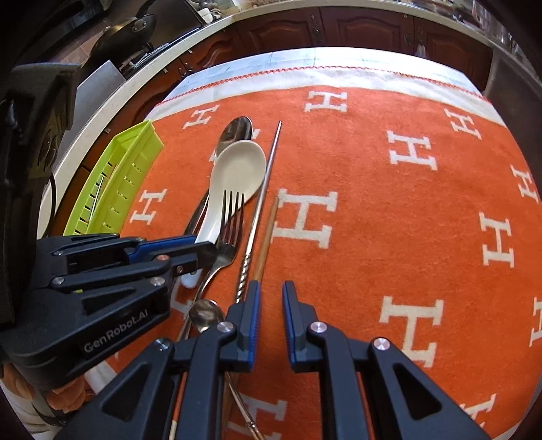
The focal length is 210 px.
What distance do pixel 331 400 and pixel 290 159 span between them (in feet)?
0.561

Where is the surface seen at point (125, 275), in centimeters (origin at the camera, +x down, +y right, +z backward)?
(1.9, -6.8, -7.8)

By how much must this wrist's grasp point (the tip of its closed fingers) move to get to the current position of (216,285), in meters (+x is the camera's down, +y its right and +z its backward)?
(0.002, -0.042, -0.016)

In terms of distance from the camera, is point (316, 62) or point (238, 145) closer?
point (238, 145)

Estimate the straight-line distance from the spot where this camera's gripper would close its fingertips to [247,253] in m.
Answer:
0.034

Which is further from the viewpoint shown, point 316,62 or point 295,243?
point 316,62

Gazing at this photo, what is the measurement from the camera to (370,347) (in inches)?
2.50

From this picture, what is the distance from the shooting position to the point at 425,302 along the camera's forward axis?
10.1 centimetres

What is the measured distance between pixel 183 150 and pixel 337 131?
7.08 inches

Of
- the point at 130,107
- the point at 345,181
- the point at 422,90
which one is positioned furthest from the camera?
the point at 130,107

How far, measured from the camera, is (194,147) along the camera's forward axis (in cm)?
22.2

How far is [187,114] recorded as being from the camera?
0.270 m

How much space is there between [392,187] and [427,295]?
3.28 inches

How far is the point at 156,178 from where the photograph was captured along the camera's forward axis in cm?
22.2

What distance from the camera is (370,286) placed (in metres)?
0.117

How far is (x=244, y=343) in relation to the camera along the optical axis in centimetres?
7.2

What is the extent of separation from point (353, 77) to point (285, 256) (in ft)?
0.848

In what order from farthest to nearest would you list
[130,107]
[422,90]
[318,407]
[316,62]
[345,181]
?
1. [130,107]
2. [316,62]
3. [422,90]
4. [345,181]
5. [318,407]

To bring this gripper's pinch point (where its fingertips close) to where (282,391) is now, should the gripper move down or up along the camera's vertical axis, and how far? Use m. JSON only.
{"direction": "down", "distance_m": 0.064}

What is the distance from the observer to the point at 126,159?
0.195 meters

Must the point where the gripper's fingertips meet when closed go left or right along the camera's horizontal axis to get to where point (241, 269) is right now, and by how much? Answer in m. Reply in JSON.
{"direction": "left", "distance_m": 0.022}

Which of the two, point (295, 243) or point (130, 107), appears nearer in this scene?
point (295, 243)

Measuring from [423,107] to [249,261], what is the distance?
0.256 m

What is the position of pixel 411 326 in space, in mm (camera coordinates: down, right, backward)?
(58, 87, -98)

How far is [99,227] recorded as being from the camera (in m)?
0.173

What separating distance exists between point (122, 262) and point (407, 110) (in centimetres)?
29.9

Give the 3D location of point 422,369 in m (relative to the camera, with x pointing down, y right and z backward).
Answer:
(0.086, 0.095, -0.082)
